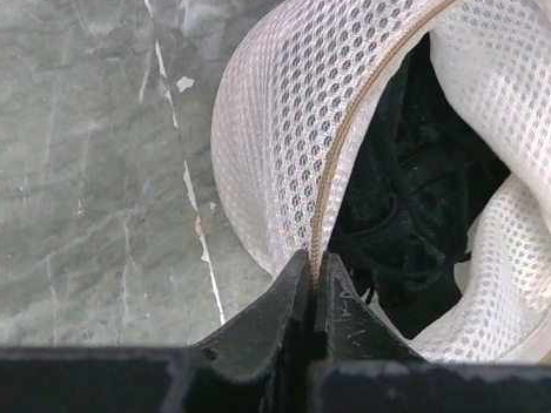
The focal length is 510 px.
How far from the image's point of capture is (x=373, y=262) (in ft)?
0.67

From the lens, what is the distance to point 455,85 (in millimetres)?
198

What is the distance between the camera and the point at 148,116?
0.25 meters

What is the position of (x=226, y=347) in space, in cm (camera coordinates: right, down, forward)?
(-0.7, 2.2, 8.0)

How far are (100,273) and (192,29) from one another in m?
0.12

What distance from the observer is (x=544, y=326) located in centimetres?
20.5

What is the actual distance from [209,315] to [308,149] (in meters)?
0.13

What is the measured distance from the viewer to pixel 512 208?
21.1 cm

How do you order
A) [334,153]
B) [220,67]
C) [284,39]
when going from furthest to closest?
[220,67], [284,39], [334,153]

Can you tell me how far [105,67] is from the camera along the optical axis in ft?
0.78

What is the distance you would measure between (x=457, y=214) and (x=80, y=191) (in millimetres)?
166

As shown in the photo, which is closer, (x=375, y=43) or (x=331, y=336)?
(x=331, y=336)

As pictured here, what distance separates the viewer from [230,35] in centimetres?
26.1

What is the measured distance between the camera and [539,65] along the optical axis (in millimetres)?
186

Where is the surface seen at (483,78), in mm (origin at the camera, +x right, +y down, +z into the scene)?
(83, -51, 193)

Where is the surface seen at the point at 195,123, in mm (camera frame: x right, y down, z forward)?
(-38, -40, 254)

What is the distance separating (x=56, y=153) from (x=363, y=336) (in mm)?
189

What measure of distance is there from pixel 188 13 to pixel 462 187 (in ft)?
0.51

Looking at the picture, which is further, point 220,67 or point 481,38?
point 220,67

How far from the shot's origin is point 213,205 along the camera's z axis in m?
0.26

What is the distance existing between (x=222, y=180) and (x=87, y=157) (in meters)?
0.06

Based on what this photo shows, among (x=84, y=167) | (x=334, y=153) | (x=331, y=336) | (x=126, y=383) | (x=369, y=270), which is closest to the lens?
(x=126, y=383)

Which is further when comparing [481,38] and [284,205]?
[481,38]
